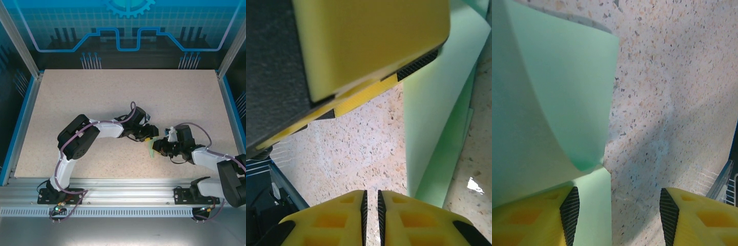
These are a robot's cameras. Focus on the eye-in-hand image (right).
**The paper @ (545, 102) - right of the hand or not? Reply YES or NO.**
NO

